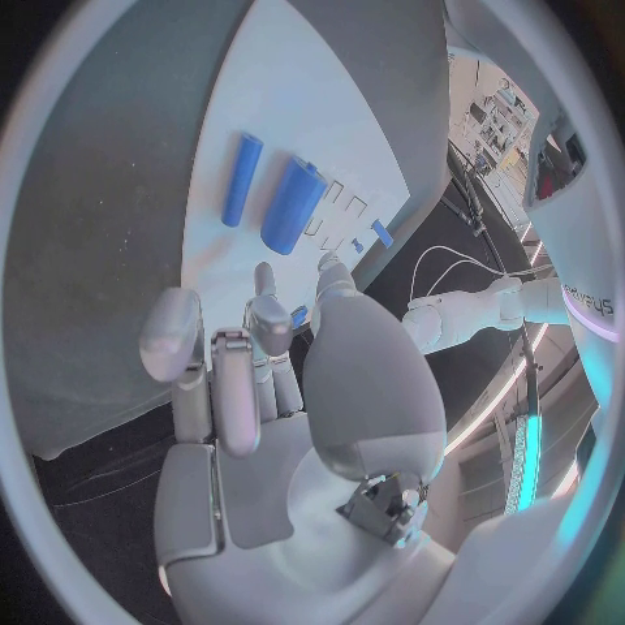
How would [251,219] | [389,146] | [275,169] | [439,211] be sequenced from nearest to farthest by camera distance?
[275,169] → [251,219] → [389,146] → [439,211]

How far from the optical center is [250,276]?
193 millimetres

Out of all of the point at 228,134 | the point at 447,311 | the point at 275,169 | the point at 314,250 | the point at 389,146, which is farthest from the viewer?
the point at 447,311

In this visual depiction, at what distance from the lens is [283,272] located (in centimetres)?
23.1

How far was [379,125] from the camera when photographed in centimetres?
13.1

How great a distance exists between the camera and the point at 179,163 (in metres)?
0.073

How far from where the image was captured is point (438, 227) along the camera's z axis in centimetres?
64.5

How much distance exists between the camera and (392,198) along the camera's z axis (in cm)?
27.1

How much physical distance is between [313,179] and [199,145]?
74 mm

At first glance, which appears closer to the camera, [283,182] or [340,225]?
[283,182]

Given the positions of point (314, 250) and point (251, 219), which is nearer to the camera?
point (251, 219)

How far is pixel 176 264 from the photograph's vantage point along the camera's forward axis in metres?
0.120

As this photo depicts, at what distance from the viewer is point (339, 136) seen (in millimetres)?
120

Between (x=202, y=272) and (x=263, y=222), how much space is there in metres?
0.066

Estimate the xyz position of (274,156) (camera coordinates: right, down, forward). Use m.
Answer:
(-0.023, -0.088, 0.106)

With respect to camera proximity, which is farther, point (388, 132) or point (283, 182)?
point (388, 132)

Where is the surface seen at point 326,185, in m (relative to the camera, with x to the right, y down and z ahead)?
(0.015, -0.074, 0.115)

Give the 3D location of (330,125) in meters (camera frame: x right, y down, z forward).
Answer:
(0.019, -0.118, 0.108)

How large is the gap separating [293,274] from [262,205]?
0.409 feet

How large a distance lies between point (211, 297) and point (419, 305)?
438 millimetres

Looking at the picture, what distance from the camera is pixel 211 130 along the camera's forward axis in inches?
2.71

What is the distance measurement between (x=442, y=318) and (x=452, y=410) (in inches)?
36.10

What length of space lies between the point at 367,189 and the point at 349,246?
0.099 meters
